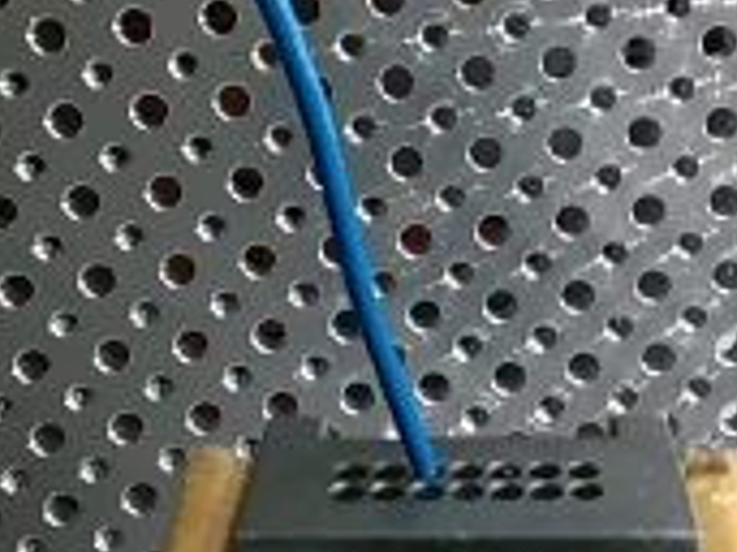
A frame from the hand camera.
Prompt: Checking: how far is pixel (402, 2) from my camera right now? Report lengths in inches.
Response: About 12.0 inches

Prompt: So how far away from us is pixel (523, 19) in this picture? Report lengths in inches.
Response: About 12.1 inches

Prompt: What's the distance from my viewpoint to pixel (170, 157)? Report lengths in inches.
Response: About 12.2 inches

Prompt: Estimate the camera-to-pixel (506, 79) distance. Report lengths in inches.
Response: About 12.1 inches

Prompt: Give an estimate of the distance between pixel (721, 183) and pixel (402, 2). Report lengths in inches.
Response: About 3.5 inches

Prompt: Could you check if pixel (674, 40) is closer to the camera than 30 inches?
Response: Yes

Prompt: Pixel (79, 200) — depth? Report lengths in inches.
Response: About 12.6 inches

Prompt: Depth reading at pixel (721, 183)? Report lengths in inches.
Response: About 12.4 inches

